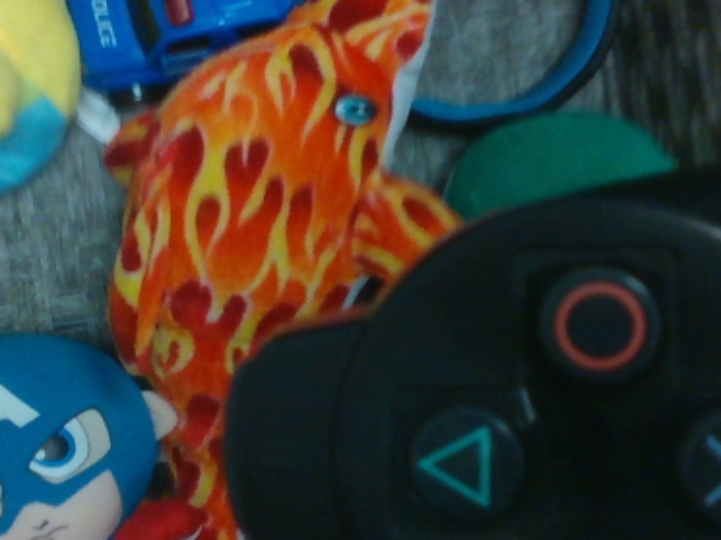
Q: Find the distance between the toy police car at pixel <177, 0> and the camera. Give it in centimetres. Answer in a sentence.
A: The image puts the toy police car at pixel <177, 0> at a depth of 48.2 cm.
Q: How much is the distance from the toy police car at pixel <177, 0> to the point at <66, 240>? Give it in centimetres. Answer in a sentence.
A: The vector from the toy police car at pixel <177, 0> to the point at <66, 240> has a length of 11.6 cm.
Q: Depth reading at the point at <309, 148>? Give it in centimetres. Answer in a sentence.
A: Along the camera's viewing axis, the point at <309, 148> is 45.4 cm out.
